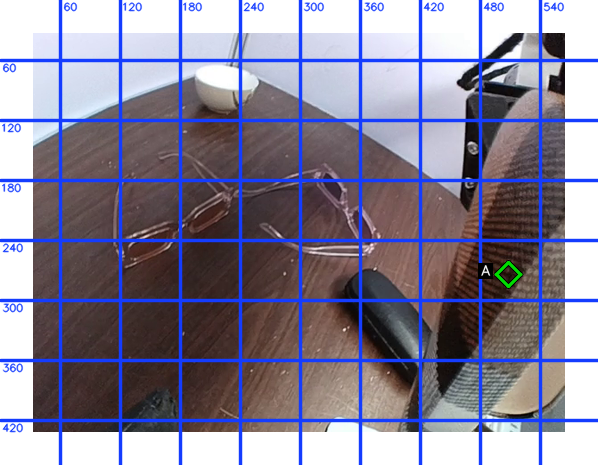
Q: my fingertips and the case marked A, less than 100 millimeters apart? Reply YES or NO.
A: YES
